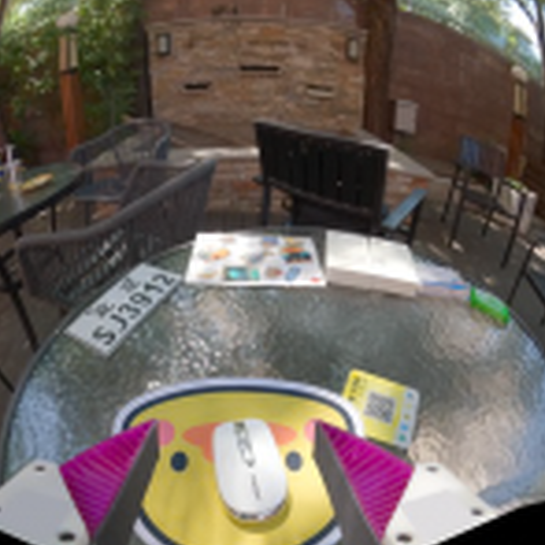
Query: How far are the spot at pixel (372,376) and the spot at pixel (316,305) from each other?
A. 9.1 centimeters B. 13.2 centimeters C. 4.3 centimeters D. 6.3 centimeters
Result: B. 13.2 centimeters
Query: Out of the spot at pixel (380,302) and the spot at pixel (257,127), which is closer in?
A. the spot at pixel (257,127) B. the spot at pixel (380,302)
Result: B. the spot at pixel (380,302)
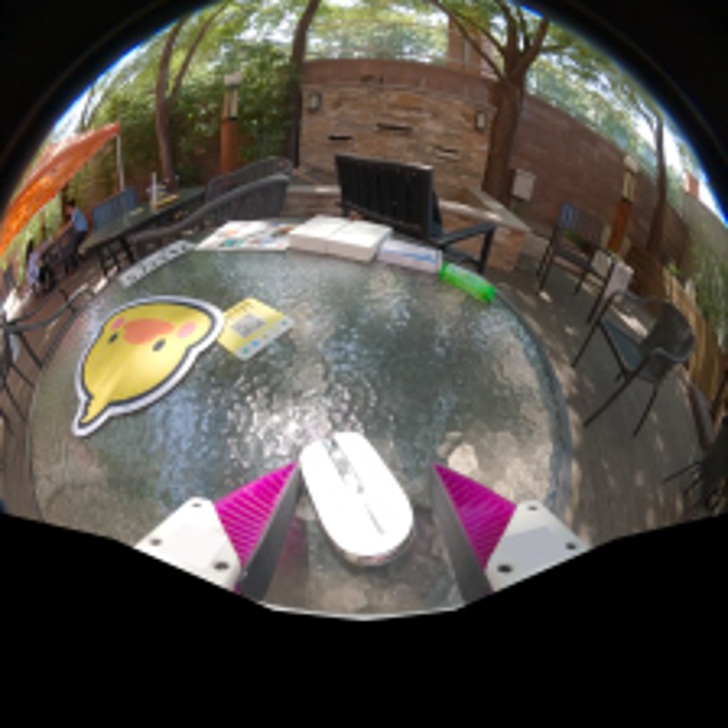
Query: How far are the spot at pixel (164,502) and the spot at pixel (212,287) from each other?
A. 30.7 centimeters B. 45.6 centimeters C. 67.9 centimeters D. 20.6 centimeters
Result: A. 30.7 centimeters
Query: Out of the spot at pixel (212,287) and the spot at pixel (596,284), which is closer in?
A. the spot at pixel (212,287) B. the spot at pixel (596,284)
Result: A. the spot at pixel (212,287)
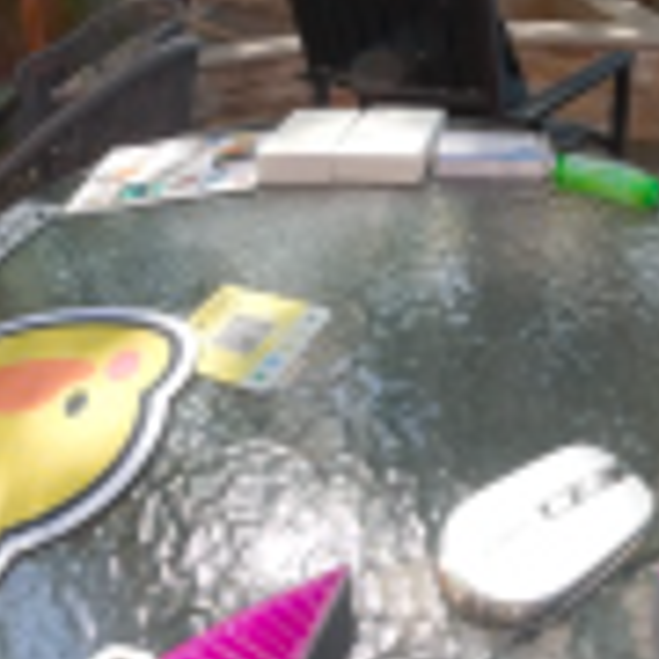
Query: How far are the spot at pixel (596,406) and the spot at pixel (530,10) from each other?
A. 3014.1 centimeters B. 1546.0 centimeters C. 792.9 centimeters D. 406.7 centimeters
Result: D. 406.7 centimeters
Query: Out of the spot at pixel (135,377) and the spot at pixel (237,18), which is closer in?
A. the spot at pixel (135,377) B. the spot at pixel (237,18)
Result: A. the spot at pixel (135,377)
